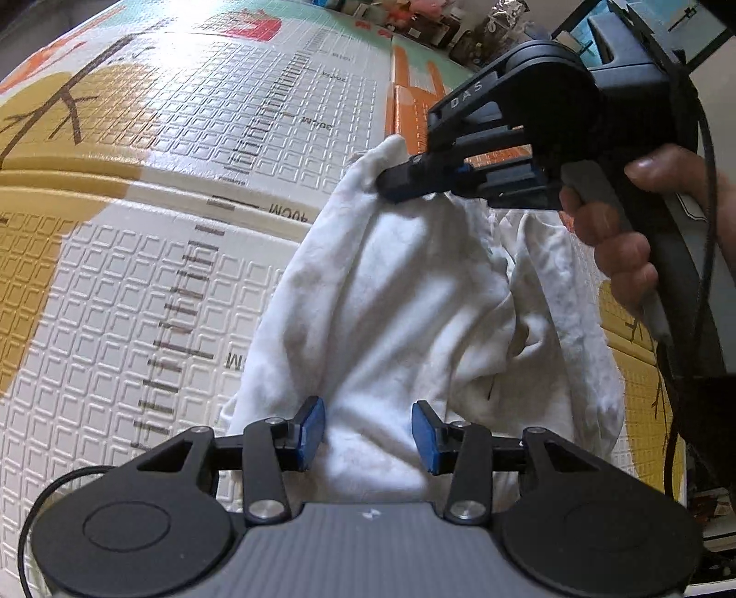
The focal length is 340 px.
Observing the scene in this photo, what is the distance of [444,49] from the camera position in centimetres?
59.1

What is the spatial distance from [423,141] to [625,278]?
0.275m

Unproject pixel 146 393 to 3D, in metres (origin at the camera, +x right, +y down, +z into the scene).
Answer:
(-0.109, 0.034, 0.141)

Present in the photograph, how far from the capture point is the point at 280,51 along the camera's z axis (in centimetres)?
30.8

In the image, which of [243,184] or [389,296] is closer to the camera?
[389,296]

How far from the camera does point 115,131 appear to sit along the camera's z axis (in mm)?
183

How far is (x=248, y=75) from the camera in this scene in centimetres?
26.3

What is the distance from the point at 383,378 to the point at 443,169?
11.0cm

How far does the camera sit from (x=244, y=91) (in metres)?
0.251

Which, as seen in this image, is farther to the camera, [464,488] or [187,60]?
[187,60]

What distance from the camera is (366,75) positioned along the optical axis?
0.348 m

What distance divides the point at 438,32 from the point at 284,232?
695 mm

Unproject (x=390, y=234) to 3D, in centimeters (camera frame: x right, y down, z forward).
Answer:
(1.1, -4.8, 18.1)

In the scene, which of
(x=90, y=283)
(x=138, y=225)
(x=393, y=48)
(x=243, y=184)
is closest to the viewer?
(x=90, y=283)

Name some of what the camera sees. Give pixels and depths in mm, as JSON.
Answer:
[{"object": "embossed foam play mat", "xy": [152, 285], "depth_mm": 161}, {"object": "crumpled white cotton garment", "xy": [400, 313], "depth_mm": 171}]

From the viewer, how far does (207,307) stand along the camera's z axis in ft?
0.559

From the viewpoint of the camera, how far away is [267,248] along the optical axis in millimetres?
199

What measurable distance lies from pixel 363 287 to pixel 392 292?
0.051 ft
